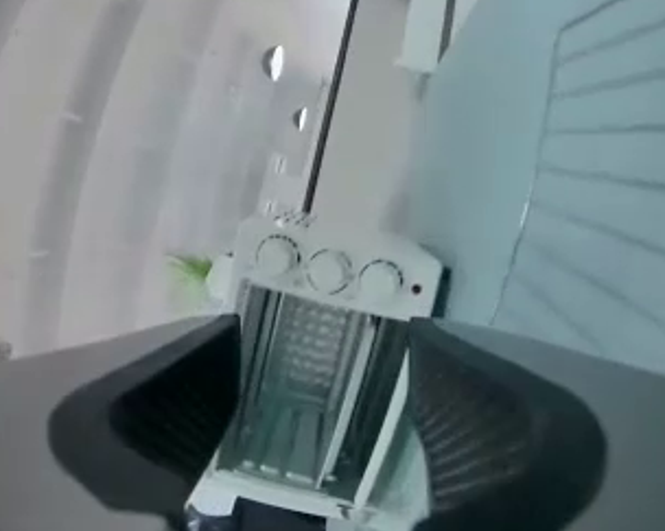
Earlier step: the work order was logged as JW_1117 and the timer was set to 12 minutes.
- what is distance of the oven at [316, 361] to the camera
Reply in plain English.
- The camera depth at the oven at [316, 361] is 2.3 ft.
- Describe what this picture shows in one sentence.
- A gripper with two dark, ribbed fingers is positioned over a white toaster oven with three knobs, with a pale wall or surface and a teal area around it.
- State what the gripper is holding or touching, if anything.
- Nothing clearly held
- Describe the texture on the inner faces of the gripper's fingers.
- They have a pattern of fine parallel ridges.
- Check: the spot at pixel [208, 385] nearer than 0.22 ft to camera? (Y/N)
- N
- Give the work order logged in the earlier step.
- JW_1117
